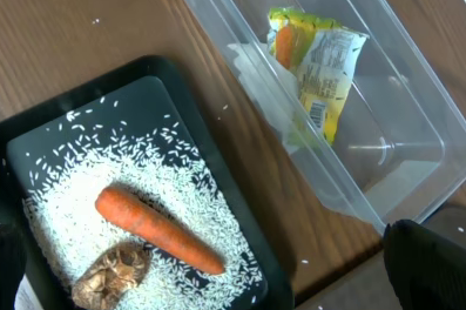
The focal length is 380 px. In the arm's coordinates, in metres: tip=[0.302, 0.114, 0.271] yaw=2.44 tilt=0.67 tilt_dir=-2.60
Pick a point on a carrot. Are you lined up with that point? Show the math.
Carrot: pixel (121, 207)
Going straight down, the gripper lands at: (132, 190)
Gap right in the picture ≈ -0.010 m
Gap up in the picture ≈ -0.013 m
Picture right, in the arm's axes = (cos(yaw), sin(yaw)) = (cos(2.44), sin(2.44)) = (-0.764, 0.645)
Picture up, in the arm's axes = (-sin(yaw), cos(yaw)) = (-0.645, -0.764)
Move = gap right × picture right + gap up × picture up = -0.010 × (-0.764, 0.645) + (-0.013) × (-0.645, -0.764) = (0.016, 0.003) m
New position = tip + move = (0.302, 0.114) + (0.016, 0.003) = (0.318, 0.117) m
Distance to move = √(0.016² + 0.003²) = 0.016 m
Lined up (within 0.02 m)? 0.016 < 0.02, so yes
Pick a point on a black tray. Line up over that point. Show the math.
Black tray: pixel (4, 187)
Going straight down, the gripper lands at: (132, 190)
Gap right in the picture ≈ -0.112 m
Gap up in the picture ≈ 0.002 m
Picture right, in the arm's axes = (cos(yaw), sin(yaw)) = (cos(2.44), sin(2.44)) = (-0.764, 0.645)
Picture up, in the arm's axes = (-sin(yaw), cos(yaw)) = (-0.645, -0.764)
Move = gap right × picture right + gap up × picture up = -0.112 × (-0.764, 0.645) + 0.002 × (-0.645, -0.764) = (0.084, -0.074) m
New position = tip + move = (0.302, 0.114) + (0.084, -0.074) = (0.386, 0.040) m
Distance to move = √(0.084² + (-0.074)²) = 0.112 m
Already lined up (within 0.02 m)? 0.112 ≥ 0.02, so no
